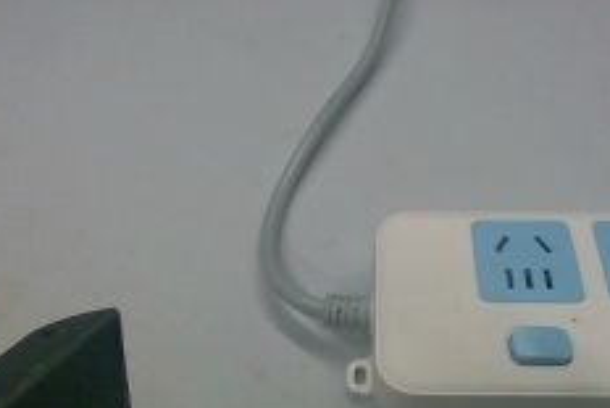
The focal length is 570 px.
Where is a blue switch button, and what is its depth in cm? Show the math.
Position in the image: (537, 343)
Opposite edges: (511, 346), (571, 346)
Size in the image = 571 - 511 = 60 px
True size ~ 1.8 cm
Depth = focal length * true size / size in the image = 570 * 1.8 / 60 = 17.1 cm
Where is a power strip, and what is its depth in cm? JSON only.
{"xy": [537, 306], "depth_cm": 18.1}
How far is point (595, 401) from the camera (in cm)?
16.9
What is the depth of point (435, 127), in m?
0.273
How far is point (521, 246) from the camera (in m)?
0.195
